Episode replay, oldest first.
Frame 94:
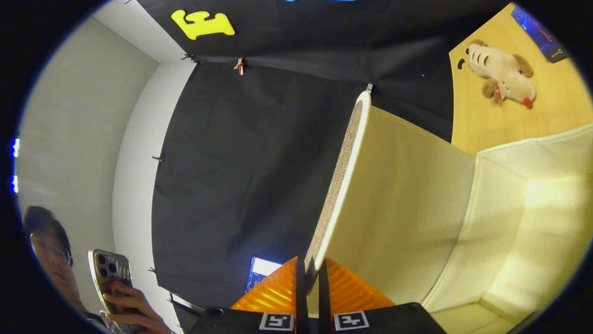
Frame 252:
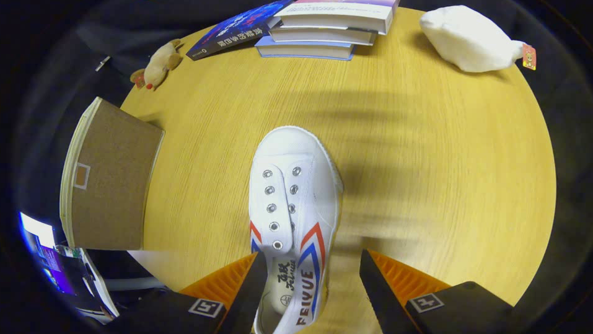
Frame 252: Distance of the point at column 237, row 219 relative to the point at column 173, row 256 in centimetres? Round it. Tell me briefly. About 17 centimeters.
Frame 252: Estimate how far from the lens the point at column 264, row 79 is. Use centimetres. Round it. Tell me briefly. Somewhere near 31 centimeters.
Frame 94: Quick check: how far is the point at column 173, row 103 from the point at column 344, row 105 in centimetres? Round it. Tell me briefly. Best guess: 120 centimeters.
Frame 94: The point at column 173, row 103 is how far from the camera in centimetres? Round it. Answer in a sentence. The point at column 173, row 103 sits about 124 centimeters away.
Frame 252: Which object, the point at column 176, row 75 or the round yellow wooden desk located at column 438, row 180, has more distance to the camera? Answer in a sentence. The point at column 176, row 75 is the more distant one.
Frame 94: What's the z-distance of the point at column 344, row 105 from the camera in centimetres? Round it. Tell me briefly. 94 centimeters.
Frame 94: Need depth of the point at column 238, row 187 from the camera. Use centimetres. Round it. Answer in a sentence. The camera is 102 centimeters from the point at column 238, row 187.
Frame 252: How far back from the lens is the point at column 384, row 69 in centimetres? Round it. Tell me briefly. 25 centimeters from the camera.
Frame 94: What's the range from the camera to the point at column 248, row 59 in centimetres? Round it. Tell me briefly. About 105 centimeters.
